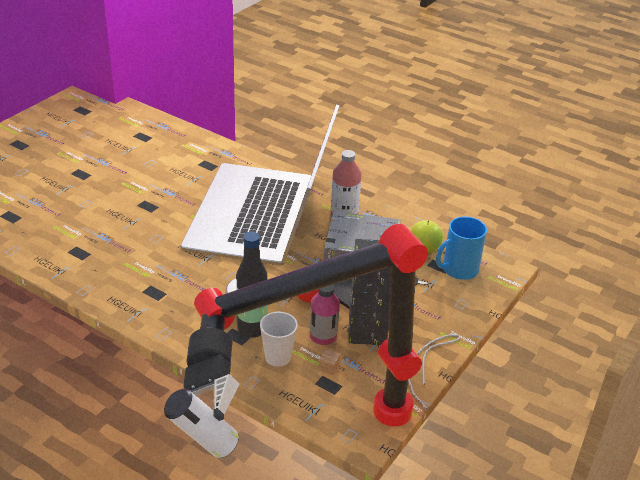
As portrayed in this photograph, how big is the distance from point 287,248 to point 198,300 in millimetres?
387

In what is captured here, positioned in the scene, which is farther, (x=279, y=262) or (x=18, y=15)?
(x=18, y=15)

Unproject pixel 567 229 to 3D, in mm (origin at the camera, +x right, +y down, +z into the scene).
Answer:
(955, -41, 3541)

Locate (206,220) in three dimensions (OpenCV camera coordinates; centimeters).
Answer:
(-25.9, -4.4, 209.4)

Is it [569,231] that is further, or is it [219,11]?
[569,231]

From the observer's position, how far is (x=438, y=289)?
6.415ft

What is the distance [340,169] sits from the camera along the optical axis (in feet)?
6.756

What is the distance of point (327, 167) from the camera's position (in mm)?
3813

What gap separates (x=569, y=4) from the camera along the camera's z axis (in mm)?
5234

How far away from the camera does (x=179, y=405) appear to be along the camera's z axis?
1397 millimetres

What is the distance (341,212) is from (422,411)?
0.560m

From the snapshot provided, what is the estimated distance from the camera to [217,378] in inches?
58.33

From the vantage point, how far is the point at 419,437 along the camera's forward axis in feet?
8.868

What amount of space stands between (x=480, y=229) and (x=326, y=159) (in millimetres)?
1939

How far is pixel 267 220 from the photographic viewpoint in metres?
2.101

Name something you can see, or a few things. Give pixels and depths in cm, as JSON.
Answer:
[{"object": "box", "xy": [369, 304], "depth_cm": 174.9}, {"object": "cup", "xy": [278, 337], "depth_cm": 169.6}]

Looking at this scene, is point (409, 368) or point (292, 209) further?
point (292, 209)

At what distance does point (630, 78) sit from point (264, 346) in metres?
3.407
